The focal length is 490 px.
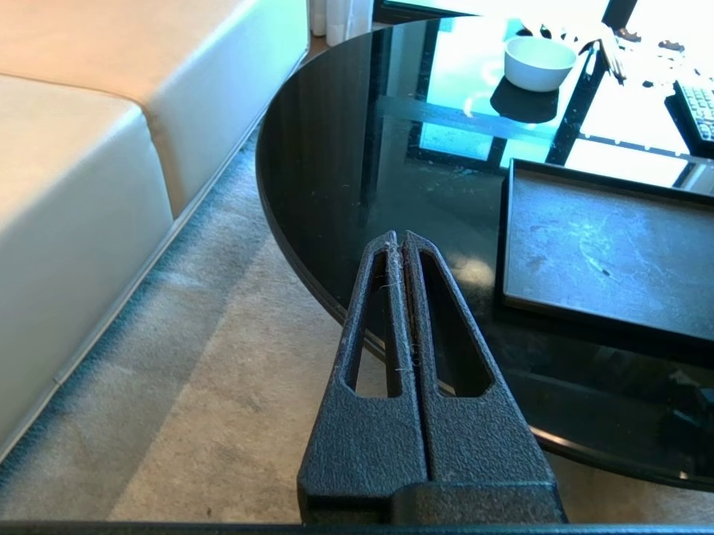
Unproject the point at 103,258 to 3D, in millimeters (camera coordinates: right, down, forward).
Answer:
(-400, -14, 761)

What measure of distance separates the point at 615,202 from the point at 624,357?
9.35 inches

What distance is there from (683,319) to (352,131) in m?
0.465

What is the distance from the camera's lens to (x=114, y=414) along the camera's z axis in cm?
83.7

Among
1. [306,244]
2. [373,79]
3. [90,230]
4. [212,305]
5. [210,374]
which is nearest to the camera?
[306,244]

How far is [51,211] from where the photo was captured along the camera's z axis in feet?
2.057

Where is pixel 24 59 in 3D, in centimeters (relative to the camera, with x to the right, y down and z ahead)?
(-58.0, -36.4, 84.5)

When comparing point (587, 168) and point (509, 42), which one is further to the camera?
point (509, 42)

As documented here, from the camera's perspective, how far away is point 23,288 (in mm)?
609

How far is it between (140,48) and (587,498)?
1.098 metres

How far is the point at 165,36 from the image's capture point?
3.029ft

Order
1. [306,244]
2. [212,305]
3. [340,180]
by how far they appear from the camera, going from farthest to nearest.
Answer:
[212,305] > [340,180] > [306,244]

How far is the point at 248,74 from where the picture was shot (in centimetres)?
114.9

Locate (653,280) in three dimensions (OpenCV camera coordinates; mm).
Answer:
(316, 14, 513)

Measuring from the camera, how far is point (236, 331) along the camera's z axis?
98.0 centimetres

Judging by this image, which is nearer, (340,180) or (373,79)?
(340,180)

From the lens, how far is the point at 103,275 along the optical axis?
0.772 m

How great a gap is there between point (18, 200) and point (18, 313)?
0.143 meters

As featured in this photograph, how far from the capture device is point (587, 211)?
58.7cm

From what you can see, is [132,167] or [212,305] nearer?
[132,167]

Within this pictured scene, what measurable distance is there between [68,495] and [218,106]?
769mm

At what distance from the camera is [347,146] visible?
663 millimetres

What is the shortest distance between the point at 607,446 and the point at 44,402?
73.5 cm
